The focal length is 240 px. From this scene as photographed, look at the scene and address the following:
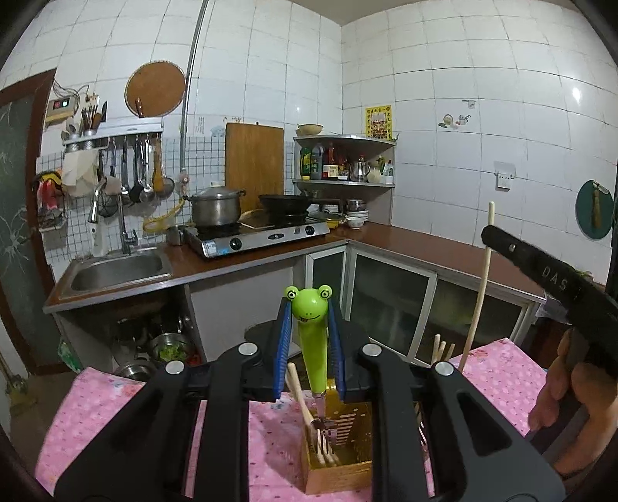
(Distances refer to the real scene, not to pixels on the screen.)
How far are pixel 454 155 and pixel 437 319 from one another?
1049 mm

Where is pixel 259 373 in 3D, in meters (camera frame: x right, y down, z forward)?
(-0.016, 0.042, 0.069)

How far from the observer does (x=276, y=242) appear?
112.3 cm

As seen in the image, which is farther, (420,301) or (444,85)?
(444,85)

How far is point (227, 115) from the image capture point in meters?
1.277

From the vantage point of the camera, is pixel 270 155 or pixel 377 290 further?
pixel 270 155

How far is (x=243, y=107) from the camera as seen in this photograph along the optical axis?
52.20 inches

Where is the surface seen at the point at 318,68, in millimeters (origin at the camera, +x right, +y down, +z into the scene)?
(81, -1499, 1610)

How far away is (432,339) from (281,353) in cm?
126.5

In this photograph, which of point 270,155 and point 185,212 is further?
point 270,155

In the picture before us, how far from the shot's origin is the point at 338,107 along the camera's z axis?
6.100 feet

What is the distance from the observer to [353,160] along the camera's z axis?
1640 millimetres

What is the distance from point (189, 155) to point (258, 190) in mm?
522

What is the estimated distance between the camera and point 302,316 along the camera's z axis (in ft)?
0.401

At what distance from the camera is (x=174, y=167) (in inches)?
45.06

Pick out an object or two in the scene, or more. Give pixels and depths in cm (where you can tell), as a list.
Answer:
- frog fork [313, 340]: 12.6 cm
- yellow holder [340, 463]

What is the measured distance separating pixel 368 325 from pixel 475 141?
1378 mm

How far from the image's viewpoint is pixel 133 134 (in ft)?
2.861
